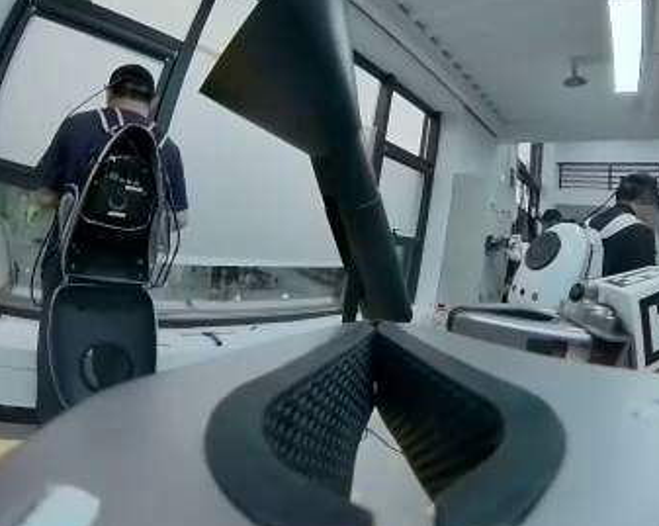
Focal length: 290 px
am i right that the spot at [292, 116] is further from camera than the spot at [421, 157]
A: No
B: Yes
A: No
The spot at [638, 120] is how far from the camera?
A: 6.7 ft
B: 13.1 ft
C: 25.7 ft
A: 6.7 ft
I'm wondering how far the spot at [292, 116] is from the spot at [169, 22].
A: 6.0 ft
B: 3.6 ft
A: 6.0 ft
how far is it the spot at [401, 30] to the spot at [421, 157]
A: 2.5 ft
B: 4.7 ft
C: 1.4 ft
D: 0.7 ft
B: 4.7 ft
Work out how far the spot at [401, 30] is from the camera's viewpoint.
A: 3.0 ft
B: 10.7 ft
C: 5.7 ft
C: 5.7 ft
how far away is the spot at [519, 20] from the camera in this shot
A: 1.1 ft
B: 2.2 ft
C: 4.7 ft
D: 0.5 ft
C: 4.7 ft
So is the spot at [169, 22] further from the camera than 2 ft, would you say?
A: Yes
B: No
A: Yes
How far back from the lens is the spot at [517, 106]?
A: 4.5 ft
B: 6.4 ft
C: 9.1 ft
C: 9.1 ft
